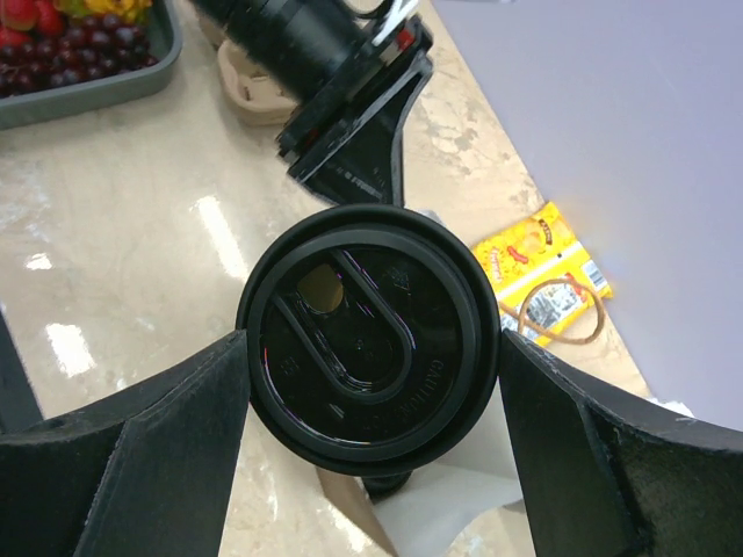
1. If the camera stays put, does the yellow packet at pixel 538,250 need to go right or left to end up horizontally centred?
left
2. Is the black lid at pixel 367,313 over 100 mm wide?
no
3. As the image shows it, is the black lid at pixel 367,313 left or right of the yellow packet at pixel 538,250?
left
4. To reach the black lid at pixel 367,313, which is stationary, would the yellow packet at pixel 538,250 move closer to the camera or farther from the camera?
closer
